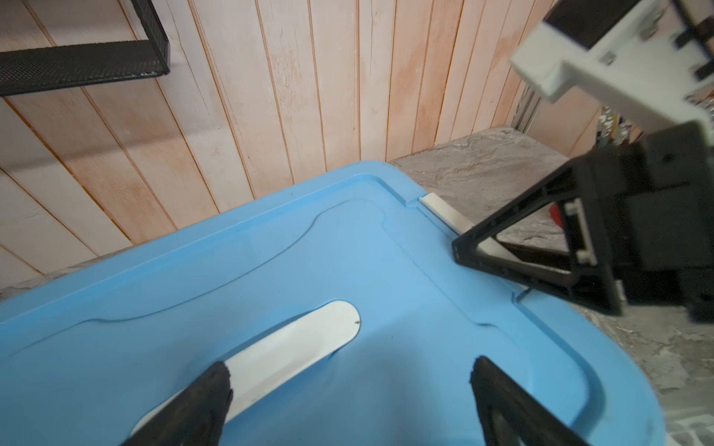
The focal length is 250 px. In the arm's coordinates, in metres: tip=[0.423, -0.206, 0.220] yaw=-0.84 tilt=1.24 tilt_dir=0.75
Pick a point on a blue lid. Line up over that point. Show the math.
Blue lid: at (110, 336)
Where the gripper would land: (350, 398)
Error right in the picture ≈ -0.133 m
Error up in the picture ≈ 0.028 m
Picture right, in the arm's axes = (cos(yaw), sin(yaw)) = (cos(-0.84), sin(-0.84)) = (0.667, -0.745)
Picture up, in the arm's axes = (-sin(yaw), cos(yaw)) = (0.745, 0.667)
Move = error right × picture right + error up × picture up = -0.133 × (0.667, -0.745) + 0.028 × (0.745, 0.667) = (-0.068, 0.118) m
New position = tip + move = (0.423, -0.206) + (-0.068, 0.118) = (0.355, -0.088) m
Distance to move = √((-0.068)² + 0.118²) = 0.136 m
Already lined up (within 0.02 m)? 0.136 ≥ 0.02, so no
